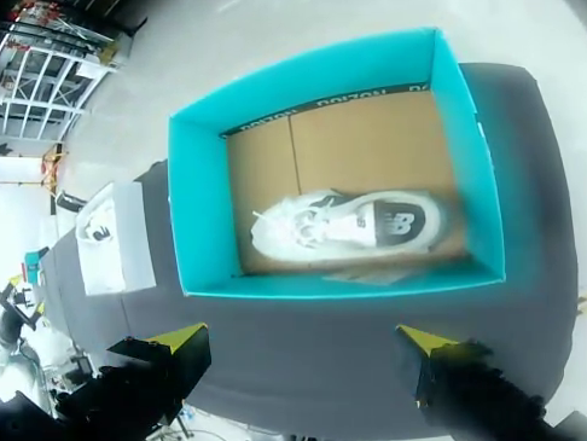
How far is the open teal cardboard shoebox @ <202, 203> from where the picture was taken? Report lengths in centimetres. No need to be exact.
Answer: About 41 centimeters
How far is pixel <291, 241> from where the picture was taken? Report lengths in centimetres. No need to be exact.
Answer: About 35 centimeters
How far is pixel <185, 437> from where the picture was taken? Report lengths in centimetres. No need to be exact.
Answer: About 183 centimeters
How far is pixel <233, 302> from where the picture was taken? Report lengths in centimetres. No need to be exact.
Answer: About 49 centimeters
